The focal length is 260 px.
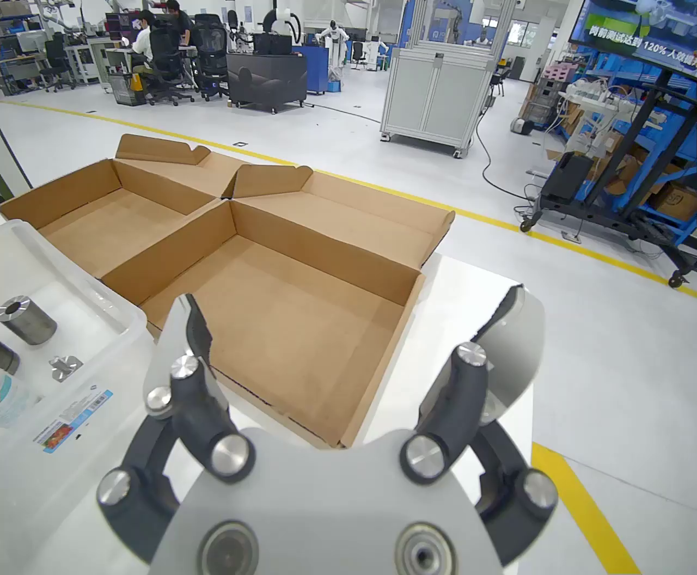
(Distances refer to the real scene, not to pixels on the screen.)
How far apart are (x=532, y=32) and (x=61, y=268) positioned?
23.357 ft

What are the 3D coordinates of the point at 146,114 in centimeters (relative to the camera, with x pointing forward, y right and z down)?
(307.9, -228.1, -202.4)

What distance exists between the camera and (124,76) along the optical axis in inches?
120.15

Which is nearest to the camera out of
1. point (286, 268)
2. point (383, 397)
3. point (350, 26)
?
point (383, 397)

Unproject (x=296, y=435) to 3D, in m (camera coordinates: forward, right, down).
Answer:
(0.244, -0.035, 0.148)

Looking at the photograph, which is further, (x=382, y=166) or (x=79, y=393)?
(x=382, y=166)

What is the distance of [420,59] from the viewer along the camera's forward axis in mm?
2351

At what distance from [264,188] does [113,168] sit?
33.7cm

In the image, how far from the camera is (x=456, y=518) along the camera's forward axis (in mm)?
48

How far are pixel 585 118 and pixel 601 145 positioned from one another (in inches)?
19.81

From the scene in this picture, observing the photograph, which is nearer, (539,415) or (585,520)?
(585,520)

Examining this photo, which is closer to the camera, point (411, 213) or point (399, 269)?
point (399, 269)

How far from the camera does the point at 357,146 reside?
8.865ft

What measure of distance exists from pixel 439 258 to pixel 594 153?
2.25 metres

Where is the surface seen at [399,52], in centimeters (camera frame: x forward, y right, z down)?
(239.8, 64.6, -220.6)

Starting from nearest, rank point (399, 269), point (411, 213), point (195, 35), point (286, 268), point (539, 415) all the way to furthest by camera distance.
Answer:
1. point (399, 269)
2. point (286, 268)
3. point (411, 213)
4. point (539, 415)
5. point (195, 35)

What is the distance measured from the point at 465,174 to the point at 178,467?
2760 millimetres

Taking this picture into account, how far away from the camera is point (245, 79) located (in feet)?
10.35

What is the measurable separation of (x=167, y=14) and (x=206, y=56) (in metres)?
0.60

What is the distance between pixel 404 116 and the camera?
2.73 m

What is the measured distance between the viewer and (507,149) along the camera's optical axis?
2.98 meters

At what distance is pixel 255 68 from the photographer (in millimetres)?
3064

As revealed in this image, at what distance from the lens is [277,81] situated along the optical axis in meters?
3.19
